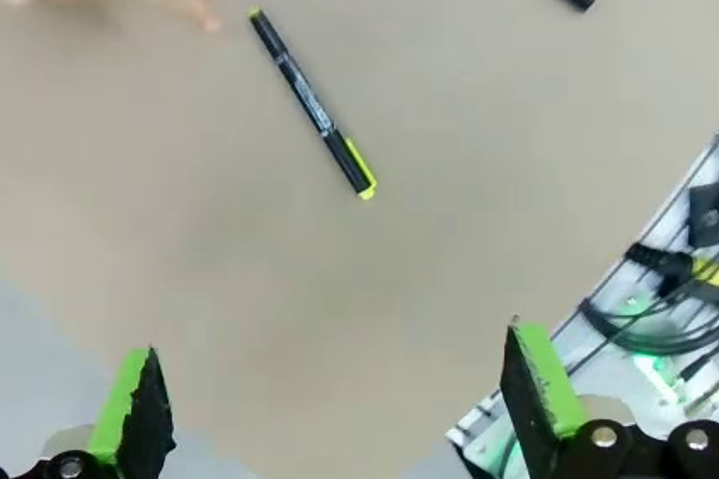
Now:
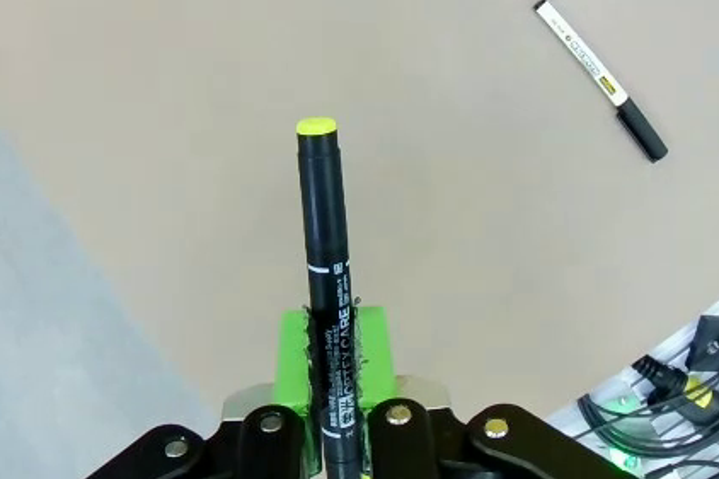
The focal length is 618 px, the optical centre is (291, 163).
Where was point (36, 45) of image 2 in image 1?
out of view
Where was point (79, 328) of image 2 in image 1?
[60, 389]
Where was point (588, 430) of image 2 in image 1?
[604, 342]
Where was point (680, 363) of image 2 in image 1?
[682, 245]
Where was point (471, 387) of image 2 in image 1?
[455, 320]
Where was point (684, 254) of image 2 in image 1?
[650, 108]
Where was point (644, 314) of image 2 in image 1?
[626, 186]
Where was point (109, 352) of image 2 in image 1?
[97, 405]
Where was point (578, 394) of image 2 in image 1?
[578, 297]
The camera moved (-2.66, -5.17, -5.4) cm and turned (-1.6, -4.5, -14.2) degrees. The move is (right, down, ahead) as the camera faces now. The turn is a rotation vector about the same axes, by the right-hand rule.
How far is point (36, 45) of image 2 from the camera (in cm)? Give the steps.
Match in image 1: out of view, so can't triangulate
Depth by eye ≈ 45.9 cm
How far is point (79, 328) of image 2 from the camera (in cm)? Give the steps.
Match in image 1: (60, 389)
Lens distortion: too large to triangulate
Depth by eye ≈ 154.6 cm
